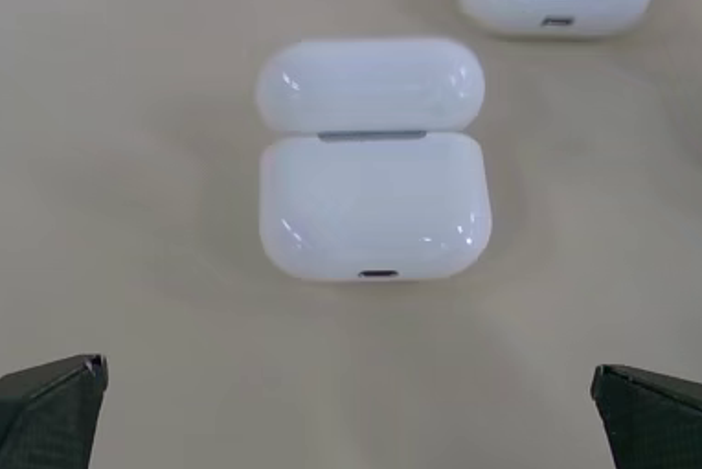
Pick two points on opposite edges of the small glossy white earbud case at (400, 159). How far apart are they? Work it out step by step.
Physical span ≈ 5.2 cm
Opposite edges: (264, 161), (483, 158)
Apparent span = √((483 − 264)² + (161 − 158)²) = 219 px
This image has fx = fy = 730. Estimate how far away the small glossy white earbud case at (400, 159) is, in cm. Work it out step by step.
Distance from the camera = focal length × physical span / apparent span = 730 × 5.2 / 219 = 17.3 cm
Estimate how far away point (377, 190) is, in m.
0.167
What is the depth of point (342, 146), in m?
0.173
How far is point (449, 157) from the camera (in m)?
0.169
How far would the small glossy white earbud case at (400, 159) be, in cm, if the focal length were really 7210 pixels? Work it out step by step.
Distance from the camera = focal length × physical span / apparent span = 7210 × 5.2 / 219 = 171.2 cm
